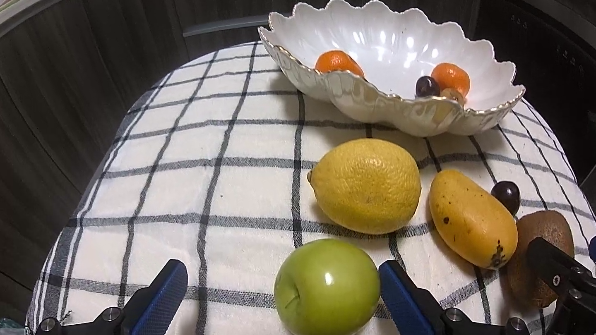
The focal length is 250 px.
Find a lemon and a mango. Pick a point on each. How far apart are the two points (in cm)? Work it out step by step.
Lemon: pixel (366, 184), depth ≈ 11.9 cm
Mango: pixel (472, 221), depth ≈ 11.4 cm
Offset across the image ≈ 7.0 cm
Depth offset = 11.9 − 11.4 = 0.5 cm
Straight-line distance = √(offset across the image² + depth offset²) = √(7.0² + 0.5²) = 7.0 cm
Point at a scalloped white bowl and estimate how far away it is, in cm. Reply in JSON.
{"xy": [396, 48], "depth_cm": 29.6}
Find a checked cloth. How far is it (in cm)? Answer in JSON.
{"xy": [200, 180], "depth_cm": 18.5}
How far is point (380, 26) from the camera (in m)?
0.295
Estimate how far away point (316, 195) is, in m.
0.139
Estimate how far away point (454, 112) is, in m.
0.130
